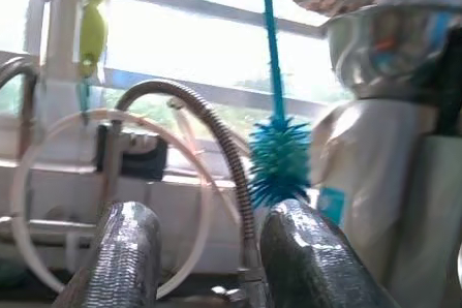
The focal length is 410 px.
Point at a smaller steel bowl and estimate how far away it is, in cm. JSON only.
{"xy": [387, 48], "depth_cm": 43.0}
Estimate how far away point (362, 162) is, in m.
0.447
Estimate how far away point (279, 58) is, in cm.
41.3
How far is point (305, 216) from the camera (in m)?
0.087
